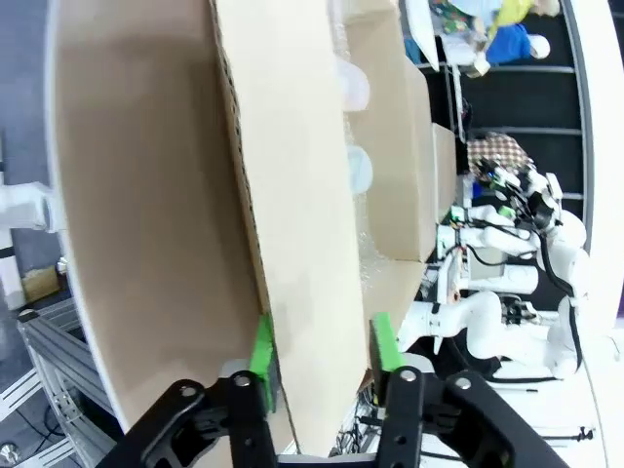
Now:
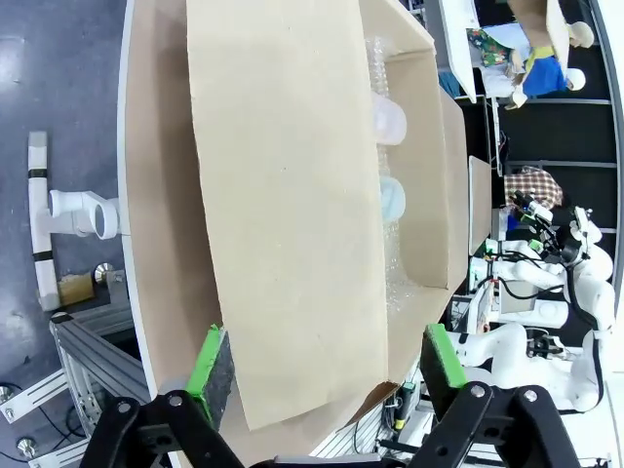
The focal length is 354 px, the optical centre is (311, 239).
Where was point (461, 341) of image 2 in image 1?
[434, 311]
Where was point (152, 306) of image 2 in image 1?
[99, 307]
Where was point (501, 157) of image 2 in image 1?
[464, 124]
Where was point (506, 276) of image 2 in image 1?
[474, 243]
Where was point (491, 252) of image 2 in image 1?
[458, 219]
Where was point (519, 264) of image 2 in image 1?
[486, 231]
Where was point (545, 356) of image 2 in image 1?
[518, 322]
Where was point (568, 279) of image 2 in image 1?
[542, 246]
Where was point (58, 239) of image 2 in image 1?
[19, 234]
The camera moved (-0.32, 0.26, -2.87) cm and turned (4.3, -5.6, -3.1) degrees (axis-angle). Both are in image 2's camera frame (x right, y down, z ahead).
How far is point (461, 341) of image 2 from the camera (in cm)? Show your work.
Match in image 1: (434, 311)
Lens distortion: too large to triangulate
Depth by eye: about 107.9 cm
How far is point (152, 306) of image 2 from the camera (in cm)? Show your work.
Match in image 1: (99, 307)
Lens distortion: too large to triangulate
Depth by eye: about 22.0 cm
